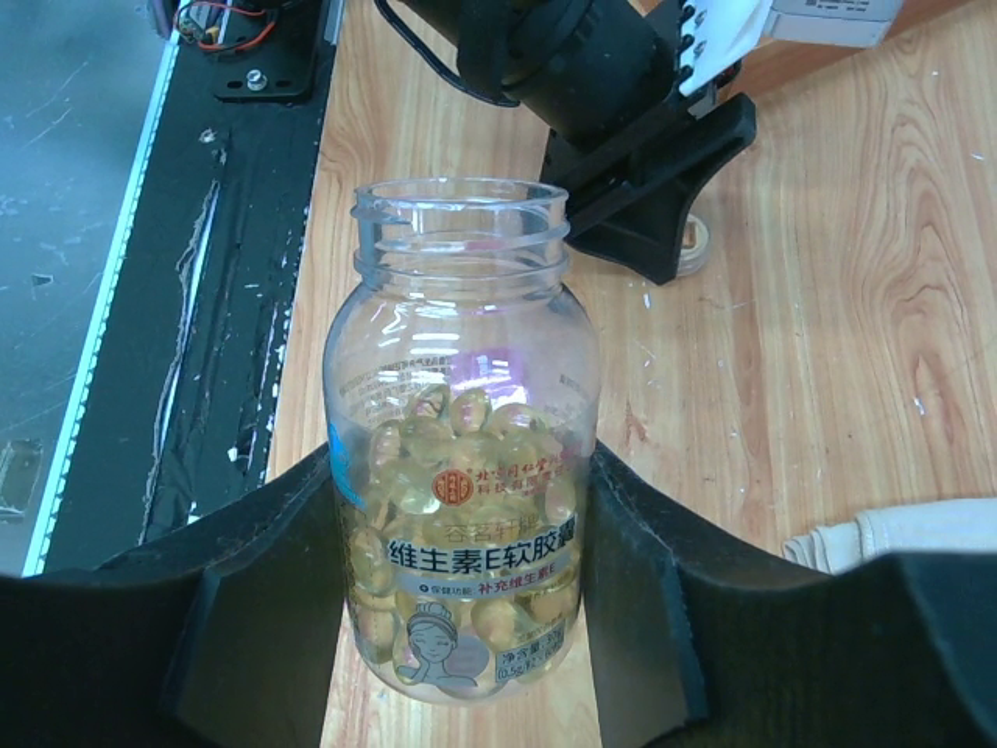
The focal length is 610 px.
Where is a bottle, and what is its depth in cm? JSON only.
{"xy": [461, 362], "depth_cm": 8.9}
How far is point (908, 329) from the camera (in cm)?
33.1
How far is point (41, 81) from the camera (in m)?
0.439
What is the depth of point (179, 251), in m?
0.384
